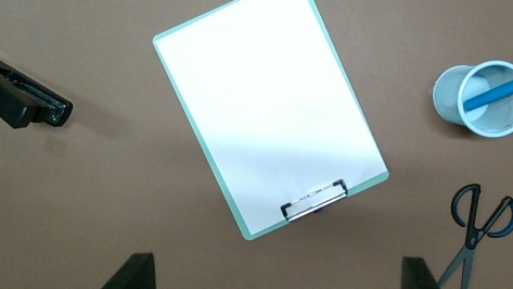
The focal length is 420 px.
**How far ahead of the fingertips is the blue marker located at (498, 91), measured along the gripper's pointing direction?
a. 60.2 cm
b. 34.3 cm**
b.

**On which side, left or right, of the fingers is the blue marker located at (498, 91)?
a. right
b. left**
a.

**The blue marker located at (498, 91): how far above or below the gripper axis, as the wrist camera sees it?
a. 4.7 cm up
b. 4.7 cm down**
a.

